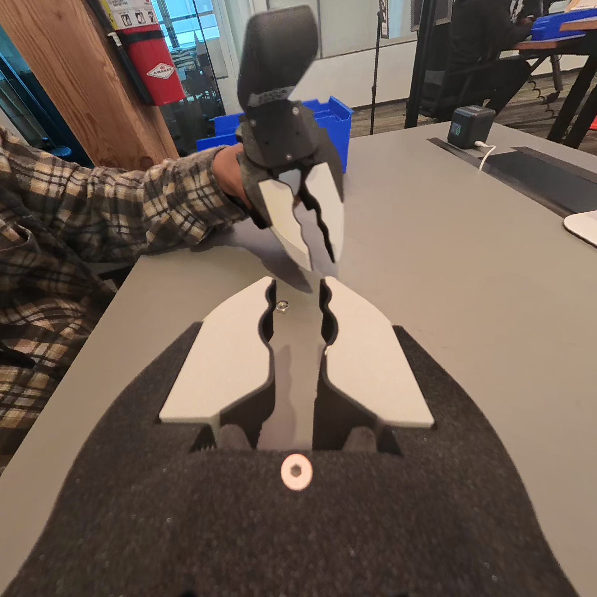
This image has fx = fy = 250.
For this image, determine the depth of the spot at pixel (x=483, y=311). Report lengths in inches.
9.1
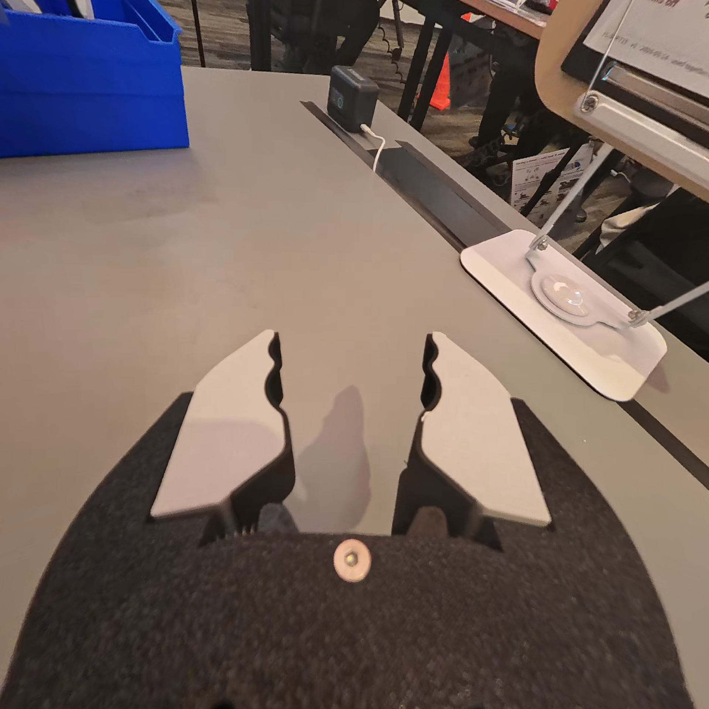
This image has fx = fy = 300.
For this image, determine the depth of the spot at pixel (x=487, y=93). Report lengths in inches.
88.1
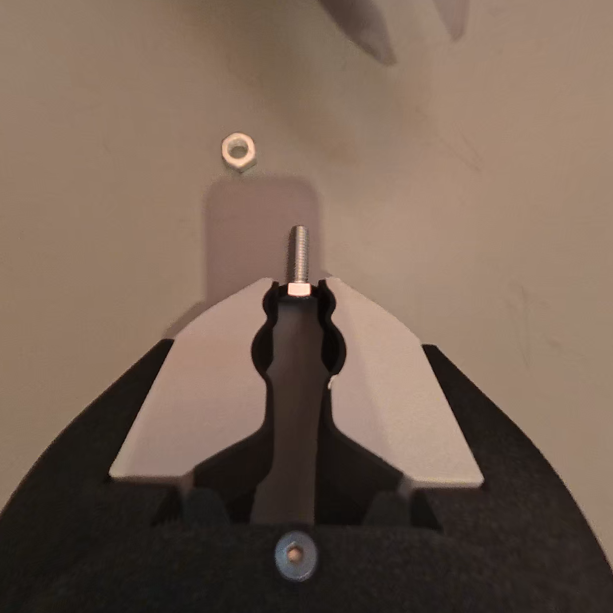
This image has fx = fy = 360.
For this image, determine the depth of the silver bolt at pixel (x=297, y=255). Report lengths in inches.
5.4
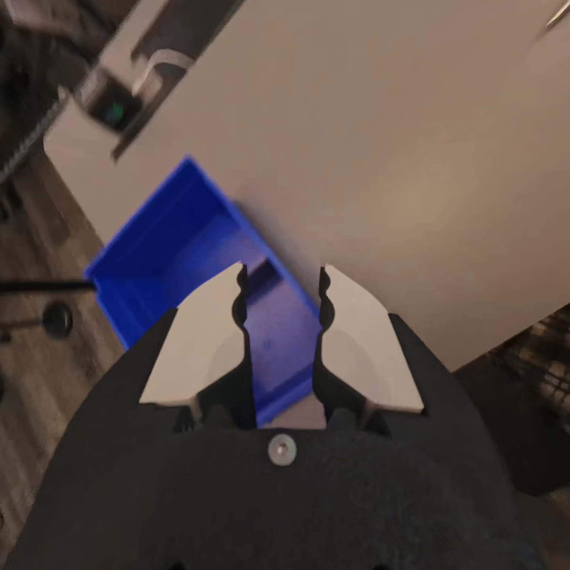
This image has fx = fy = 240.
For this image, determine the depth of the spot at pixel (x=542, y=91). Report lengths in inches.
10.1
